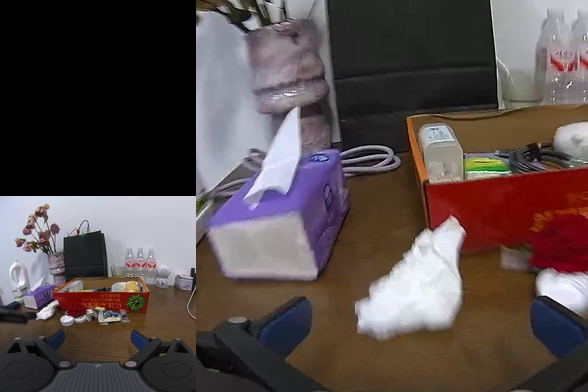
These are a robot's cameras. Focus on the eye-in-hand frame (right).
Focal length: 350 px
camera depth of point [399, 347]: 21 centimeters
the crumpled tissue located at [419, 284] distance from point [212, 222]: 19 centimeters
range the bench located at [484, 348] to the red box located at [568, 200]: 14 centimeters
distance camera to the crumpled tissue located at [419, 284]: 22 centimeters
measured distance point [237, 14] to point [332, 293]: 46 centimeters
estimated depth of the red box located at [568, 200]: 25 centimeters
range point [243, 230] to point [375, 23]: 36 centimeters
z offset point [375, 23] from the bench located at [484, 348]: 28 centimeters
